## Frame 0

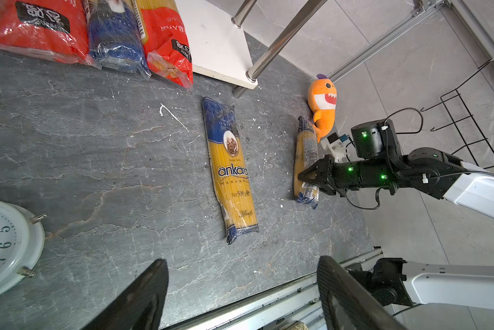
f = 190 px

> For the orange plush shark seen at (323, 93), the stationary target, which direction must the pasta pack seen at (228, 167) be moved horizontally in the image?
Right
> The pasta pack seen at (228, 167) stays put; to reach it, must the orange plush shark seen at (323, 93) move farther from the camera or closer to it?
Closer
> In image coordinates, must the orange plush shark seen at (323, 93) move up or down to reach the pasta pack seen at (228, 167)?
Down
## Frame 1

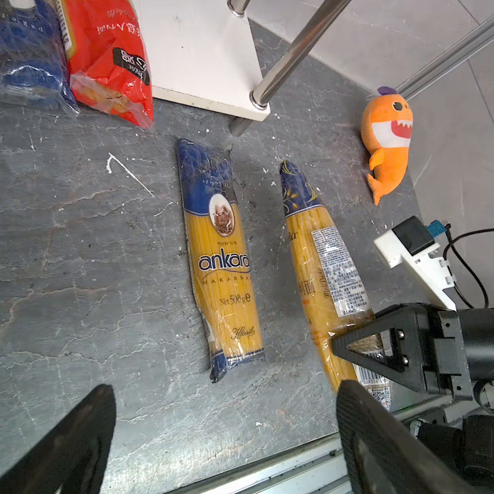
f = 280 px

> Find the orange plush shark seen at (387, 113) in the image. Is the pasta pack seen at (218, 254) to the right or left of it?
Left
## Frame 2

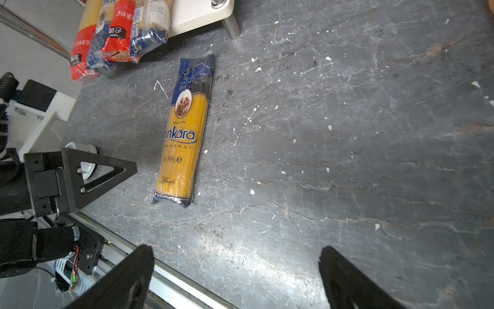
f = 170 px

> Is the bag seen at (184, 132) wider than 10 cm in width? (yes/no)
No
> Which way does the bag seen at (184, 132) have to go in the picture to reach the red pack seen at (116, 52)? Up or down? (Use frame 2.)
Up
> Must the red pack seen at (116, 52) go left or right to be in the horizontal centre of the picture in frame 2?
Right
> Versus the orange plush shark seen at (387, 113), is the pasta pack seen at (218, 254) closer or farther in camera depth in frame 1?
Closer
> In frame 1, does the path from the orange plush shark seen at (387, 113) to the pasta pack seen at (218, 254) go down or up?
Down
